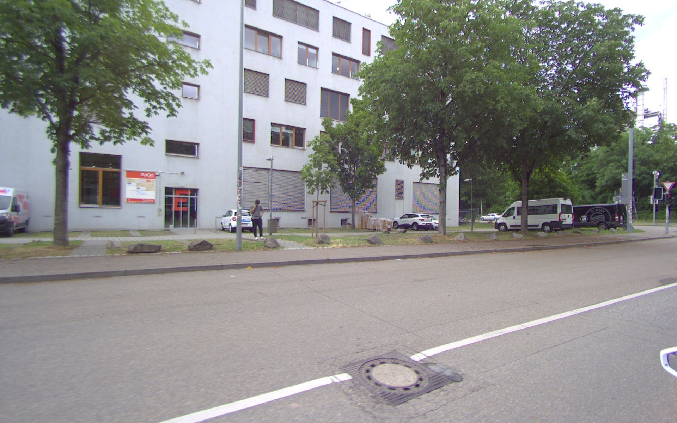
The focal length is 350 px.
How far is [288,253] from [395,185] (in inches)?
1131

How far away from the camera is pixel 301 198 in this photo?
3144cm

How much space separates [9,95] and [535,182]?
33.1m

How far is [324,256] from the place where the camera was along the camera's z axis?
32.8ft

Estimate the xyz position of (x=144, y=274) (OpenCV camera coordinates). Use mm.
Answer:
(-4160, 1230, 7361)

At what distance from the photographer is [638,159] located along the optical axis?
50.9m

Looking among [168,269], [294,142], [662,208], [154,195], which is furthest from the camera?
[662,208]

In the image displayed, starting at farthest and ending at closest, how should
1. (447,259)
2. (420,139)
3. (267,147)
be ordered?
(267,147) → (420,139) → (447,259)

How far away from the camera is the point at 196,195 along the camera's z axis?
2646 centimetres

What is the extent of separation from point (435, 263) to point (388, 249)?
2.44 m

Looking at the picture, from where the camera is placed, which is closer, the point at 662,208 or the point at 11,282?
the point at 11,282

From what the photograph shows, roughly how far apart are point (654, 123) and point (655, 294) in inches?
2581

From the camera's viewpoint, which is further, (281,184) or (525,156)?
(281,184)

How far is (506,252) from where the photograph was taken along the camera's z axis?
13.2 m

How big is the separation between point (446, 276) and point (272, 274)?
396 cm

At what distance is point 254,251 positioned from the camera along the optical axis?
10.7m

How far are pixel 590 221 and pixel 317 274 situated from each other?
108ft

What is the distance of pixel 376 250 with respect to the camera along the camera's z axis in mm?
11792

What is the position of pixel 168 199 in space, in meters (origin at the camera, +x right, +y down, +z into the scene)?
(-14.89, -1.19, 30.00)

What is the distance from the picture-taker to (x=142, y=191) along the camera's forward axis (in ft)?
80.0

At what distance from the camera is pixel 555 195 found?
25.1m

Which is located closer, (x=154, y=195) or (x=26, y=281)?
(x=26, y=281)

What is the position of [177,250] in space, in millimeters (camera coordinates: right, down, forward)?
(-4831, 1019, 10258)
